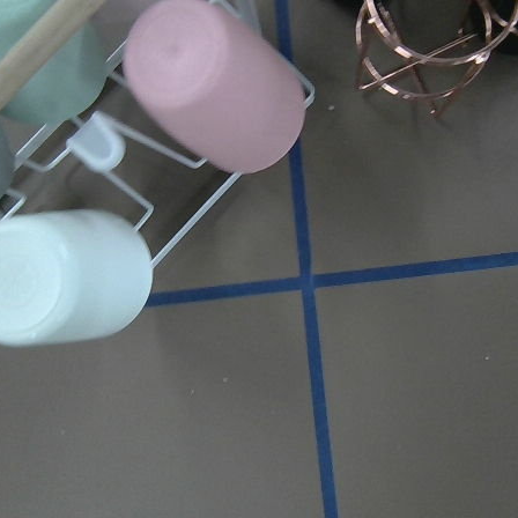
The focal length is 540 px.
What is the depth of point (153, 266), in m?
0.40
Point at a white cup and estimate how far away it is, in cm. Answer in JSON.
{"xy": [53, 276], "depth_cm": 24.2}
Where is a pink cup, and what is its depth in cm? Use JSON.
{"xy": [215, 84], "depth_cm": 25.9}
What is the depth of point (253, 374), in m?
0.40
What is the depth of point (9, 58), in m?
0.20
